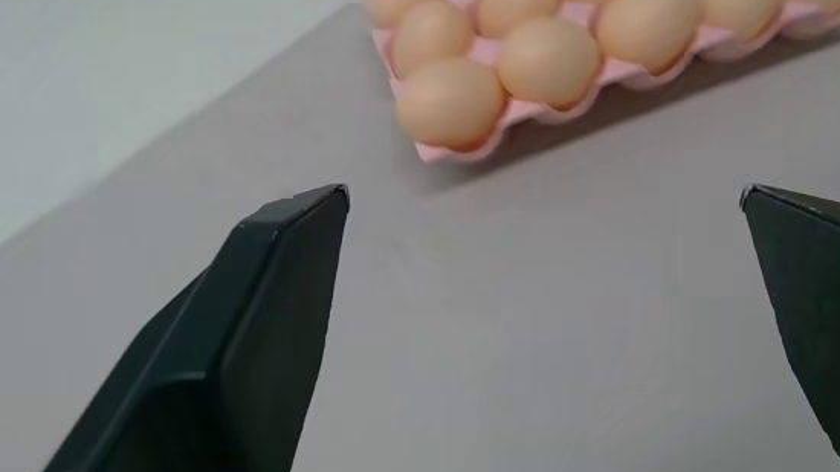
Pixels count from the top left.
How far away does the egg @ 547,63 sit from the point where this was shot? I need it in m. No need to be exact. 0.25
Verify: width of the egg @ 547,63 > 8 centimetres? No
